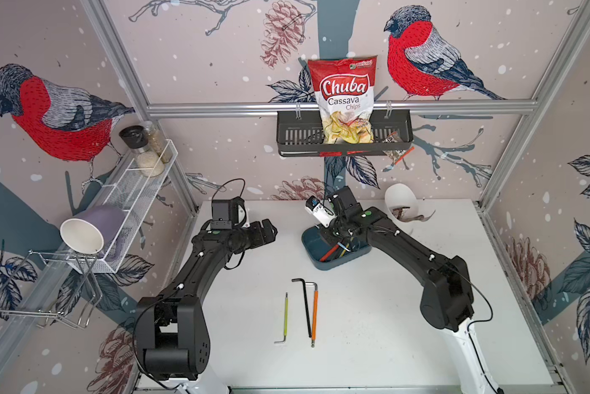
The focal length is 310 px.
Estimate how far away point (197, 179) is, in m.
1.192
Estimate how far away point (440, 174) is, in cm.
120.8
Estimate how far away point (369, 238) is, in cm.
69.4
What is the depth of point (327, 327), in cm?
91.1
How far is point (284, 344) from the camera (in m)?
0.882
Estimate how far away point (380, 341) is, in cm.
88.5
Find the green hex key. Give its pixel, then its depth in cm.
(286, 301), 96.6 cm
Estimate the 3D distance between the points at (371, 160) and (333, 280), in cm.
47.1
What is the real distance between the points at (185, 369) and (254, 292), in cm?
51.4
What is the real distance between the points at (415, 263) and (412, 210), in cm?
48.6
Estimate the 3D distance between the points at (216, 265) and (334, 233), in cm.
34.5
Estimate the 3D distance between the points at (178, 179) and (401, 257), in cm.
89.4
